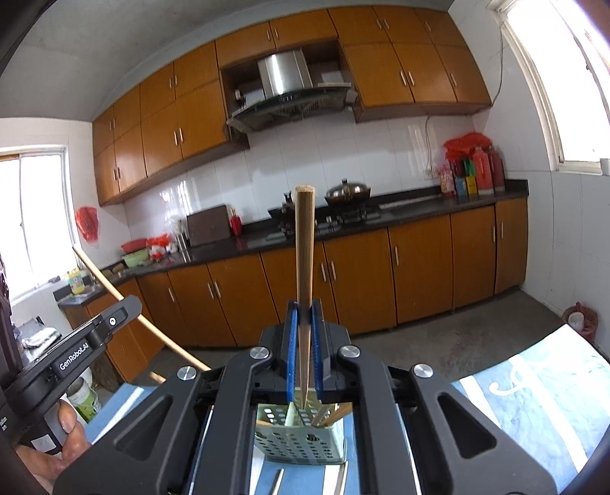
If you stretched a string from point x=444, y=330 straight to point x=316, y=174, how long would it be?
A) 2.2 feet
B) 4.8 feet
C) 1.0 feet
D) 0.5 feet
B
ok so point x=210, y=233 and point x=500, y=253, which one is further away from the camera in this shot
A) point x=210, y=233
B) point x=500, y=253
A
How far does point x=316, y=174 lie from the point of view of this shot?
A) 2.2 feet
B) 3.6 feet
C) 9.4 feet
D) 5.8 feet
D
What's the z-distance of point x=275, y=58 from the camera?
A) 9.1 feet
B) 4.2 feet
B
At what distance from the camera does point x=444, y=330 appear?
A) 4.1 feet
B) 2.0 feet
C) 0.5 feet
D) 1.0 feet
A
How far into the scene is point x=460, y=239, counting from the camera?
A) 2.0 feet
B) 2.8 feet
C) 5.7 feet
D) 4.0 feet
D
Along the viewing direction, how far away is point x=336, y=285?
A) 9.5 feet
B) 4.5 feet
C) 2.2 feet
B
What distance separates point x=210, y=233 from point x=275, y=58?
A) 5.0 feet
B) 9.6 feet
A
